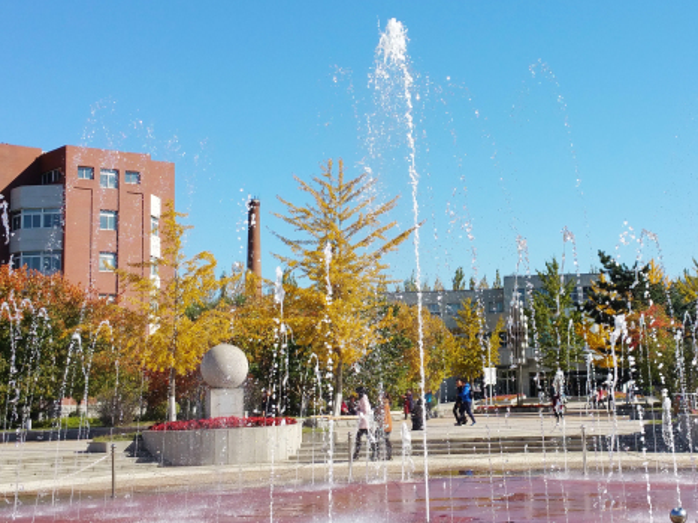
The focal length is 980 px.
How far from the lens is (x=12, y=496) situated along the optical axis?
18375 millimetres

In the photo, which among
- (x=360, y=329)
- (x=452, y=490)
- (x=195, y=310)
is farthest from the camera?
(x=195, y=310)

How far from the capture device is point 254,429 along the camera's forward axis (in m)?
24.3

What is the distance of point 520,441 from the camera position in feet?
87.3

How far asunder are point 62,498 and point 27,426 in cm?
2195

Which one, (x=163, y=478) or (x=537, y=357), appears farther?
(x=537, y=357)

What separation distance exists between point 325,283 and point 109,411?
12396mm

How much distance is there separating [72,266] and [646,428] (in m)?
47.7

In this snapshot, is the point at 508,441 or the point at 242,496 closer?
the point at 242,496

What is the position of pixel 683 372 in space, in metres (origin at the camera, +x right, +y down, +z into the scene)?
(11.66, 3.90, 33.27)

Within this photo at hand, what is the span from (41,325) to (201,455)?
16.1m

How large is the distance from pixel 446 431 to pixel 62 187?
43650mm

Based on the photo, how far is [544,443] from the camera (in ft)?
85.9

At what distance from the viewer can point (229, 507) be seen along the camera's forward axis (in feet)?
49.4

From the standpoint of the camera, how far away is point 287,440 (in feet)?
82.5

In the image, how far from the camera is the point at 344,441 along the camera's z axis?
2669 cm

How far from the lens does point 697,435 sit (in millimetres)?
22783

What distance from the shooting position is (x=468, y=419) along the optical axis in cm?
3597

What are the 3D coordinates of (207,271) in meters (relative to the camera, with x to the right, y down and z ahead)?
(-5.09, 0.33, 36.58)

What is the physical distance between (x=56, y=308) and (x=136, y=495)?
2279 cm

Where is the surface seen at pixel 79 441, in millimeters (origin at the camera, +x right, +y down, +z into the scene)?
(-7556, 5095, 29208)

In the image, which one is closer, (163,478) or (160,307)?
(163,478)

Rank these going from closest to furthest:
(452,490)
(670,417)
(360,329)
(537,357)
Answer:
(452,490), (670,417), (360,329), (537,357)
